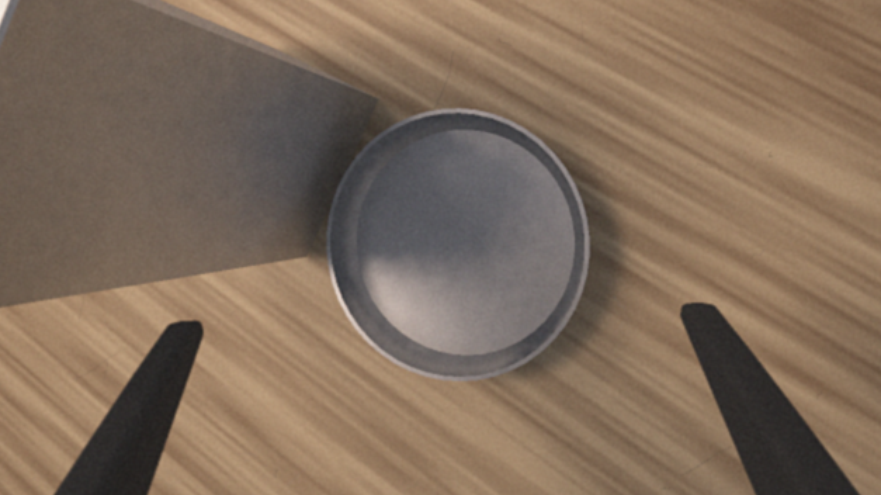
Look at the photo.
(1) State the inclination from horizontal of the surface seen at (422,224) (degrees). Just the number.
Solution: 0
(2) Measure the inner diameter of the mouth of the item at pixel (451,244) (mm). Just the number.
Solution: 82
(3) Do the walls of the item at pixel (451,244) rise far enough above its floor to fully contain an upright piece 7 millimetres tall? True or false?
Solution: true
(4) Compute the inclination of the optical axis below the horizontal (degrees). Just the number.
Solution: 74
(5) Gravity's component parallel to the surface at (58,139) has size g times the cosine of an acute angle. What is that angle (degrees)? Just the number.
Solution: 0
